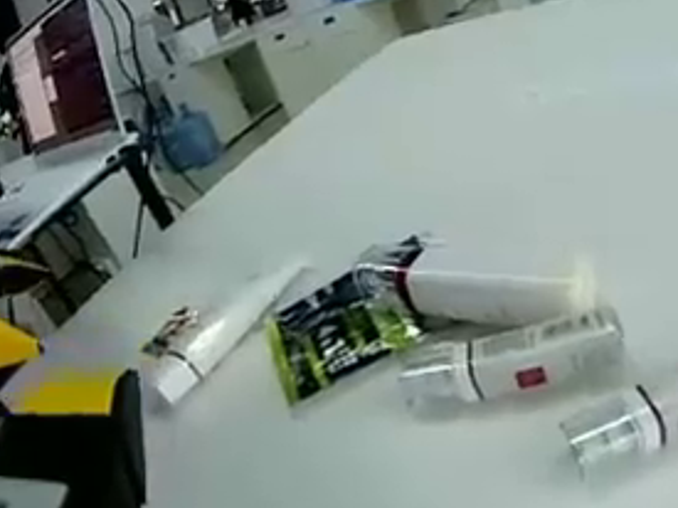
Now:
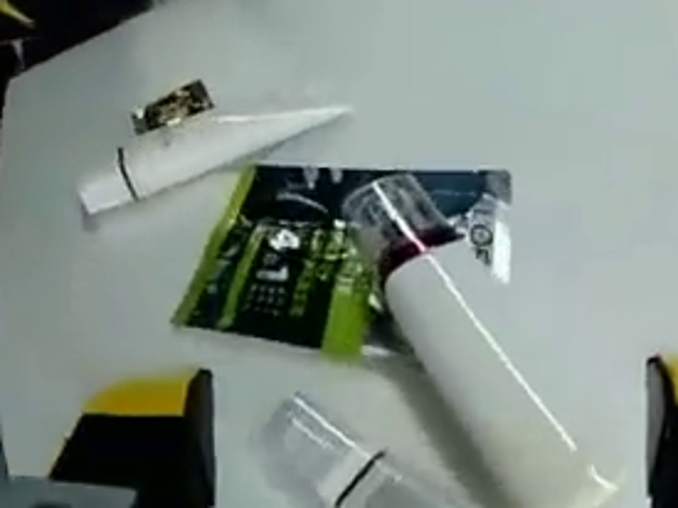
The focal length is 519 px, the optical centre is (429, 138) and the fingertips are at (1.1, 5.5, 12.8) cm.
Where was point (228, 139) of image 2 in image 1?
[237, 306]
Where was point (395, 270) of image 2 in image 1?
[406, 282]
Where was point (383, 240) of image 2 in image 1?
[386, 282]
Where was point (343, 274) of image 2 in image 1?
[376, 321]
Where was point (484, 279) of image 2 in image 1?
[453, 254]
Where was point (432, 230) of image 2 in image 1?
[412, 255]
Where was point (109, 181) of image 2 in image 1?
[175, 371]
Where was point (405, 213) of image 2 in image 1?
[391, 261]
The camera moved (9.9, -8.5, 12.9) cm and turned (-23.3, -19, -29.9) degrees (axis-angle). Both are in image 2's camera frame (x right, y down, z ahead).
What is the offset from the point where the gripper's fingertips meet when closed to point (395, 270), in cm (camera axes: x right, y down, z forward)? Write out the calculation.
Same point in image 1: (406, 282)
Lens distortion: small
Without the rotation = (406, 282) rotated by (23.3, 19, 29.9) degrees = (560, 90)
Shift in y = 90 − 270 = -180 px
Pixels from centre = 90 − 138 = -48 px
Depth = (focal length × move down − pixels from centre × move ahead) ÷ shift = (519 × (-8.5) − (-48) × 12.9) ÷ (-180) = (-4411.5 − (-619.2)) ÷ (-180) = -3792.3 ÷ (-180) = 21.1 cm
Right of the camera = (x − centre x) × depth ÷ focal length = (395 − 429) × 21.1 ÷ 519 = -1.4 cm
Down from the camera = (y − centre y) × depth ÷ focal length = (270 − 138) × 21.1 ÷ 519 = 5.4 cm
Offset = (right, down, depth) − fingertips = (-1.4, 5.4, 21.1) − (1.1, 5.5, 12.8) = (-2.5, -0.1, 8.3) cm
Would the fingertips close on that exact spot? no
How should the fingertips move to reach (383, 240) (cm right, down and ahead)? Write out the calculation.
Same point in image 1: (386, 282)
Lens distortion: small
Without the rotation = (386, 282) rotated by (23.3, 19, 29.9) degrees = (543, 80)
Shift in x = 543 − 383 = 160 px
Pixels from centre = 543 − 429 = 114 px
Depth = (focal length × move right − pixels from centre × move ahead) ÷ shift = (519 × 9.9 − 114 × 12.9) ÷ 160 = (5138.1 − 1470.6) ÷ 160 = 3667.5 ÷ 160 = 22.9 cm
Right of the camera = (x − centre x) × depth ÷ focal length = (383 − 429) × 22.9 ÷ 519 = -2.0 cm
Down from the camera = (y − centre y) × depth ÷ focal length = (240 − 138) × 22.9 ÷ 519 = 4.5 cm
Offset = (right, down, depth) − fingertips = (-2.0, 4.5, 22.9) − (1.1, 5.5, 12.8) = (-3.1, -1.0, 10.1) cm
Would the fingertips close on that exact spot? no
